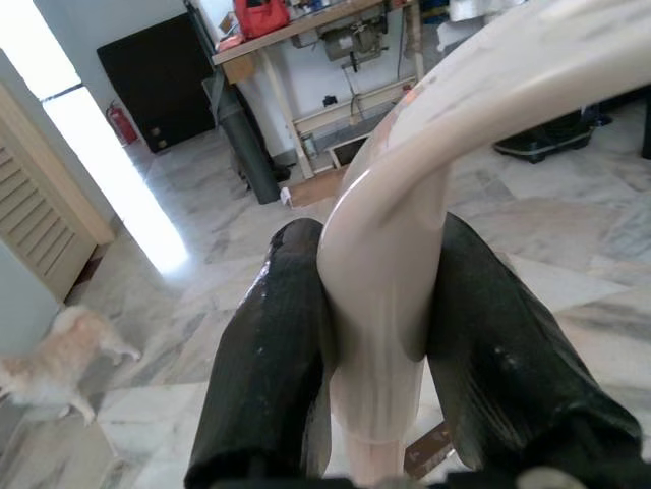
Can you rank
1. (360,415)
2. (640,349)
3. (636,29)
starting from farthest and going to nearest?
(640,349)
(360,415)
(636,29)

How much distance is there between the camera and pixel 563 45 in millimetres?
63

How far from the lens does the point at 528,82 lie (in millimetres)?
65

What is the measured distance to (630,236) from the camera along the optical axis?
41.23 inches

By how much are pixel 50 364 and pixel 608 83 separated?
130.7 cm

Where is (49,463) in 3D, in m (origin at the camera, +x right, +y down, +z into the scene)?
(-0.711, 0.585, 1.063)

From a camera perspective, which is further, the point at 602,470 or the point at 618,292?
the point at 618,292

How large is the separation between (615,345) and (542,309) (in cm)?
98.8

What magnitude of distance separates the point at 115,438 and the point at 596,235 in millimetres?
1366

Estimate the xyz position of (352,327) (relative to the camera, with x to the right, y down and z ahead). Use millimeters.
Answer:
(5, 16, 73)

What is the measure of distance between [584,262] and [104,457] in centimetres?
129.6

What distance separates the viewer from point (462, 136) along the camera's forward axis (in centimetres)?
7.3

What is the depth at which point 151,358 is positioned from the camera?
128.1 cm

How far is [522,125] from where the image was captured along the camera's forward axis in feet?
0.23

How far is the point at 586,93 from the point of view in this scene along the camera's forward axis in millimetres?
63

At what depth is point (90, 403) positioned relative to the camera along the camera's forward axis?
46.96 inches

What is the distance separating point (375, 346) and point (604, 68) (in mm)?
57

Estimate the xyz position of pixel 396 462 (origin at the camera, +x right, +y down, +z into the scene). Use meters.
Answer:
(0.021, 0.065, 0.119)

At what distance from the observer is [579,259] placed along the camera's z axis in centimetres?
104.2

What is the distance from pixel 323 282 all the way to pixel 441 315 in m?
0.02

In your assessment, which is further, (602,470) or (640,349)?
(640,349)

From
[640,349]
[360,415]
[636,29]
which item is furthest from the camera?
[640,349]

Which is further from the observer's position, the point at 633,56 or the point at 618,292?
the point at 618,292
